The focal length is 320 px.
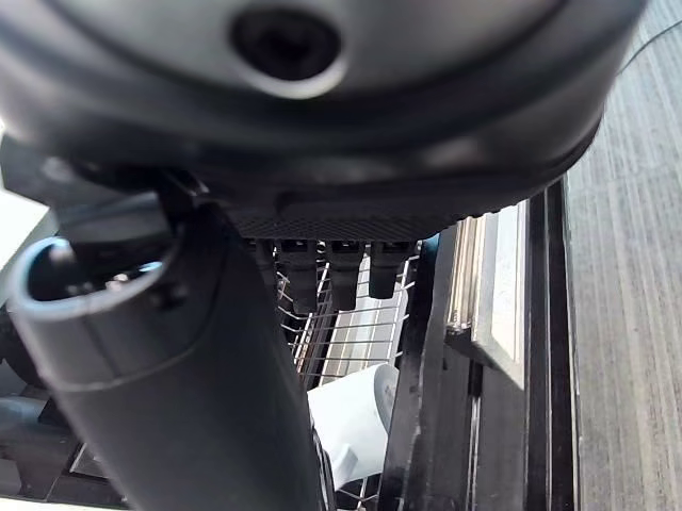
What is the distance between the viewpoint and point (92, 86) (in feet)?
0.15

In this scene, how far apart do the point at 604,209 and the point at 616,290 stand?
0.647ft

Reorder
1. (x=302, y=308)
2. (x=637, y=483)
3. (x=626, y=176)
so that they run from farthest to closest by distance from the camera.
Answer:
(x=626, y=176) → (x=637, y=483) → (x=302, y=308)

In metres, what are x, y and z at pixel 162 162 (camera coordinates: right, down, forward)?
(-0.030, -0.018, 0.053)

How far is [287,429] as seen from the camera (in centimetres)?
7.5

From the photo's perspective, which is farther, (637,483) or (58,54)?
(637,483)

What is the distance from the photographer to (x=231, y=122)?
0.164 feet

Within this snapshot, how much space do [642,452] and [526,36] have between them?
2.425 ft

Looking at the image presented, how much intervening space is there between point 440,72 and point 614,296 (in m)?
0.79

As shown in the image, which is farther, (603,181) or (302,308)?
(603,181)

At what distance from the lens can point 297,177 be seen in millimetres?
57

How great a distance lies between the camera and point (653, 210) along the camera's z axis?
640 mm

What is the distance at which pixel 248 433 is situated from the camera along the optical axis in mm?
66

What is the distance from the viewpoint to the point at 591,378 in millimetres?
604

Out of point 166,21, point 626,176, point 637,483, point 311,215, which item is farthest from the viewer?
point 626,176

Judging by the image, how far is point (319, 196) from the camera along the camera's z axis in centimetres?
6.2

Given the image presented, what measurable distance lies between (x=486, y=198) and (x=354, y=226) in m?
0.03

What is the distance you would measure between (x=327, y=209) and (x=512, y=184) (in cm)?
3.6

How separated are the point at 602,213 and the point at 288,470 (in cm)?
89.1

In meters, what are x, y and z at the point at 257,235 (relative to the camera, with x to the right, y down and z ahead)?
(-0.022, -0.008, 0.084)

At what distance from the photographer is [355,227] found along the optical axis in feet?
0.28

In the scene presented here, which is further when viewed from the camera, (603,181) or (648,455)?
(603,181)

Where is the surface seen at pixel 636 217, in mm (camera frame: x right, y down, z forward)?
(616, -103, 658)
